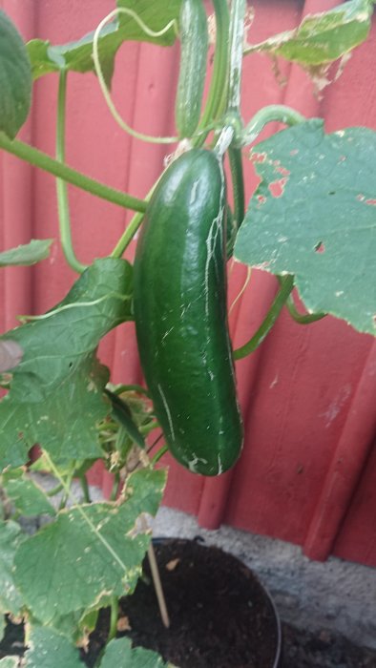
Prompt: What is the depth value of the green leaf @ [89, 552] (centimetres)?
Response: 51.1

Prompt: How far back from the lens is the small cucumber @ [188, 315] (centimetres)?
Response: 43.0

Prompt: is the small cucumber @ [188, 315] thinner than 6 cm across
Answer yes or no.
Response: Yes

Prompt: Next: overall length of the small cucumber @ [188, 315]. In centimetres, please.
Response: 15.4

Prompt: distance from camera to the cucumber stem @ [62, 184] (centimetres)?
Response: 50.3

